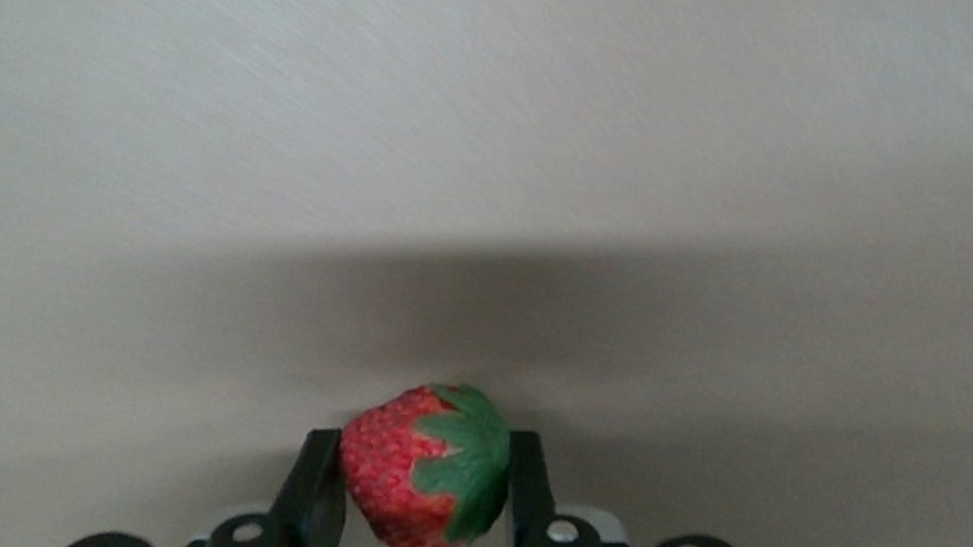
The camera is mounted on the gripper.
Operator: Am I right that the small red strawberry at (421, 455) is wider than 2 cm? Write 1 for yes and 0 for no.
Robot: 1
